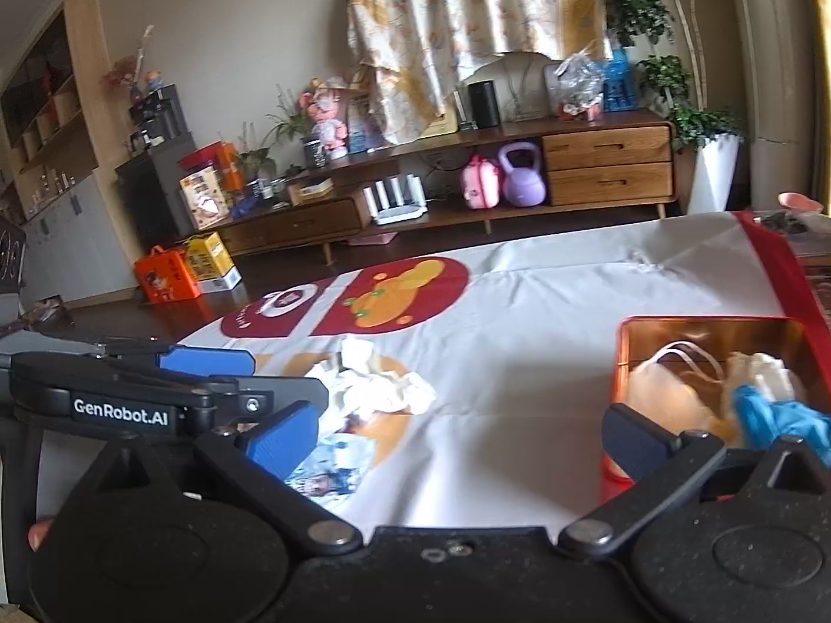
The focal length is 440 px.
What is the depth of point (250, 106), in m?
2.071
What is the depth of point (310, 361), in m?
0.553
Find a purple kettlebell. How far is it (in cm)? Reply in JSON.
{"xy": [525, 190], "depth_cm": 174.6}
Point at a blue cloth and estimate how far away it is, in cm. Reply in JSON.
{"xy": [764, 418], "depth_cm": 22.8}
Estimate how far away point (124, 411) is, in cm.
11.2
